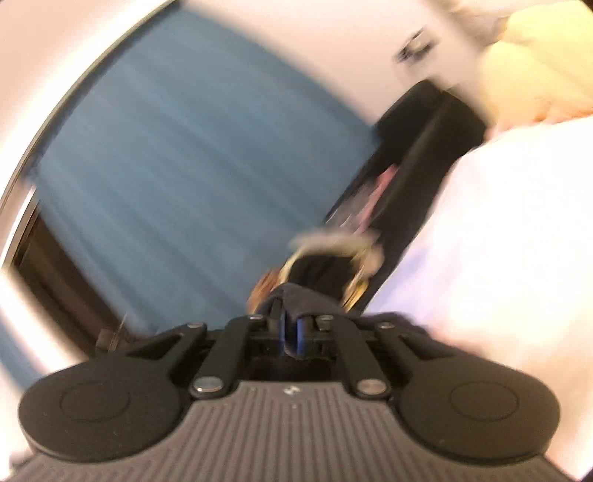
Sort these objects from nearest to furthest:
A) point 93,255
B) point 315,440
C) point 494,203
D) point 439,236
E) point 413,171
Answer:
point 315,440, point 494,203, point 439,236, point 413,171, point 93,255

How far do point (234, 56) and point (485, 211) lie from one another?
160.1 cm

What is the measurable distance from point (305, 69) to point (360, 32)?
0.555 metres

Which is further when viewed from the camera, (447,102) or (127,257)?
(127,257)

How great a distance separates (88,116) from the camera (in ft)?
3.955

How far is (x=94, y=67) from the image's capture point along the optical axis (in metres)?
1.169

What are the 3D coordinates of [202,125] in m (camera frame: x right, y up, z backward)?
(-0.489, 0.612, -1.337)

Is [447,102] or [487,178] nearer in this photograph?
[487,178]

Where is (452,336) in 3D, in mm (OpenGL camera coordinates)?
(175, -107, -256)

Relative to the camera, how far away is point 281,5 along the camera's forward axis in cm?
102.3

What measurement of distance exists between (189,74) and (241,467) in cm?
173.0

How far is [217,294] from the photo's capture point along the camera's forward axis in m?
1.354

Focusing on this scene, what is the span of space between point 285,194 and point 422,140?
0.785 metres

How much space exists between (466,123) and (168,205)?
1.400 metres

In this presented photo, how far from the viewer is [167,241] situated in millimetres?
1312

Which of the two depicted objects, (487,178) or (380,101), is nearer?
(487,178)

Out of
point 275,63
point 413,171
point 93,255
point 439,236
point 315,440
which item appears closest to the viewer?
point 315,440

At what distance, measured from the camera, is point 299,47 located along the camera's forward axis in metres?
1.278

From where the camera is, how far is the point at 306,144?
145.0 cm

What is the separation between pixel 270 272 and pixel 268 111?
871 millimetres

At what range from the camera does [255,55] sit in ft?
4.555

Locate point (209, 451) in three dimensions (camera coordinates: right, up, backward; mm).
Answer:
(-16, -40, -39)

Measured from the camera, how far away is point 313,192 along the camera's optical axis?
4.773 feet
